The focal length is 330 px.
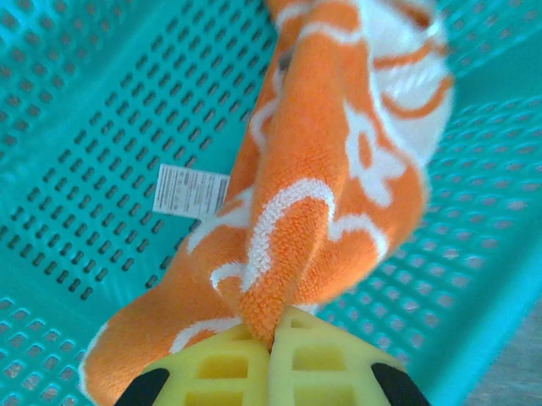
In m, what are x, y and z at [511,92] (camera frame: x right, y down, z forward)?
(0.141, -0.064, 0.191)

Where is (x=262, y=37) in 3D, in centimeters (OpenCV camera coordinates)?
(-0.3, -10.9, 21.8)

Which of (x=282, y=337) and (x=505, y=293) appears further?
(x=505, y=293)

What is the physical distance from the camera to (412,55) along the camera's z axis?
197 millimetres

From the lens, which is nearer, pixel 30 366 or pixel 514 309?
pixel 514 309

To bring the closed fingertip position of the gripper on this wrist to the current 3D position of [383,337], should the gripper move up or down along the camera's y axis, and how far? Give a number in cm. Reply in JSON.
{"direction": "down", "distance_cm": 3.1}

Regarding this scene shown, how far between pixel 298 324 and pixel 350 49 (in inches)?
4.68

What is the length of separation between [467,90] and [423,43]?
0.158 feet

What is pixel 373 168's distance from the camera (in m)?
0.149

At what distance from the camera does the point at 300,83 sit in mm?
122

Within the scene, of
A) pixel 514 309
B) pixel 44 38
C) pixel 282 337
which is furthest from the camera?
pixel 44 38

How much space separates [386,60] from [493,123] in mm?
71

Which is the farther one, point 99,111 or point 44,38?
point 99,111

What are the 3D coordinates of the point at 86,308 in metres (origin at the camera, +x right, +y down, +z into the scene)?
(-0.113, 0.066, 0.208)

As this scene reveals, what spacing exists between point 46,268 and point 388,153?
21.2 centimetres

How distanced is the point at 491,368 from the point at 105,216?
0.960 ft

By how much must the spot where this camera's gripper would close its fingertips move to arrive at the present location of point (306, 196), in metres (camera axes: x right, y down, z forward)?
(0.011, -0.037, 0.006)

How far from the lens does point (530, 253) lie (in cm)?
13.4

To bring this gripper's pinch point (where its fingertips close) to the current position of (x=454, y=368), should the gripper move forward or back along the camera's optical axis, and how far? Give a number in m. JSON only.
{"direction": "forward", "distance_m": 0.037}

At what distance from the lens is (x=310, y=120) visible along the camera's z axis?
0.113 metres

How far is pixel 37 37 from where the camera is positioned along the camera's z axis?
0.550 feet

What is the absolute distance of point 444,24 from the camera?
0.659 feet

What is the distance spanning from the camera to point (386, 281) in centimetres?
18.2

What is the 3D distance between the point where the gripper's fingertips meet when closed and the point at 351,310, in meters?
0.109

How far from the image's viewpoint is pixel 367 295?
0.609 feet

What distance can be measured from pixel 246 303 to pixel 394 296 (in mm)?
114

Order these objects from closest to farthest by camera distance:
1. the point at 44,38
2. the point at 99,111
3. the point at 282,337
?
the point at 282,337 < the point at 44,38 < the point at 99,111
